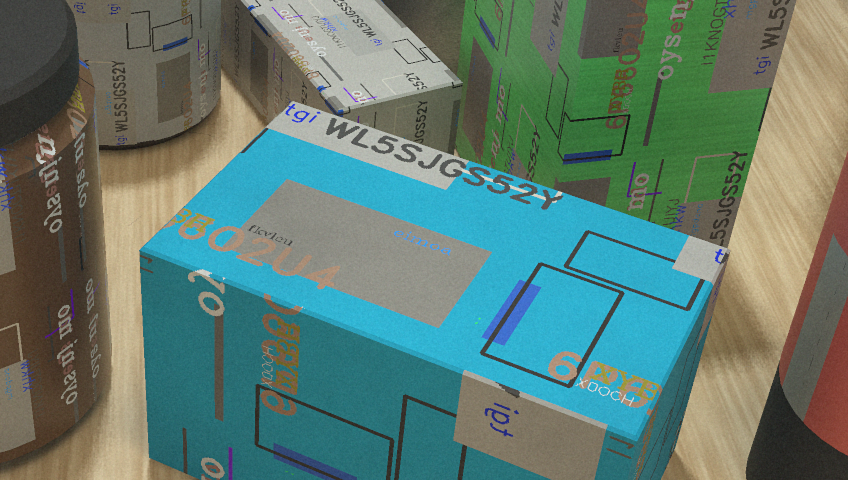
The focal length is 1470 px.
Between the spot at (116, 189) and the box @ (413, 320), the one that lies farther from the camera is the spot at (116, 189).
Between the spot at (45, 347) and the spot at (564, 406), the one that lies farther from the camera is the spot at (45, 347).
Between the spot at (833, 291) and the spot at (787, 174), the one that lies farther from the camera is the spot at (787, 174).
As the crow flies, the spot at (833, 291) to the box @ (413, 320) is ten centimetres.
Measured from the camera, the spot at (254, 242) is thirty-six centimetres away.
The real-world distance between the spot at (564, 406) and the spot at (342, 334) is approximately five centimetres.
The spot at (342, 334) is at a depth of thirty-four centimetres.
